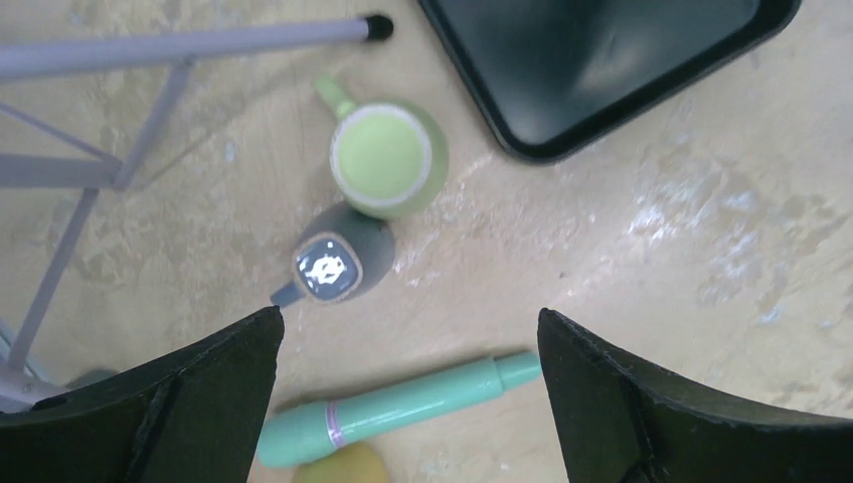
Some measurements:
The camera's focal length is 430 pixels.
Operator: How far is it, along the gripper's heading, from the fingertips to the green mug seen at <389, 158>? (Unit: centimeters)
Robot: 11.5
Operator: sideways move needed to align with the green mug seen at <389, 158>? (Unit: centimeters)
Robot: 1.6 left
